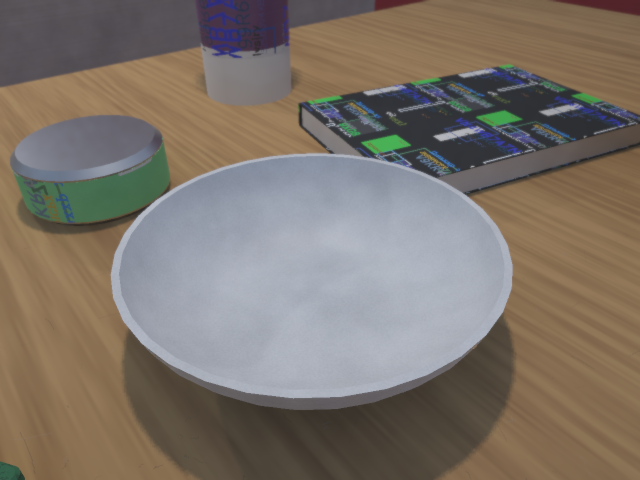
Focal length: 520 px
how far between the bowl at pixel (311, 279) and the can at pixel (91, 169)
13.3 cm
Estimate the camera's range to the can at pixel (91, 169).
27.7 cm
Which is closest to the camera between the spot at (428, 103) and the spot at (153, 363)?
the spot at (153, 363)
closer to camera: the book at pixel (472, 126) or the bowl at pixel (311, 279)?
the bowl
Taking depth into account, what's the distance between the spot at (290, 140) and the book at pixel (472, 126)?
13.0 cm
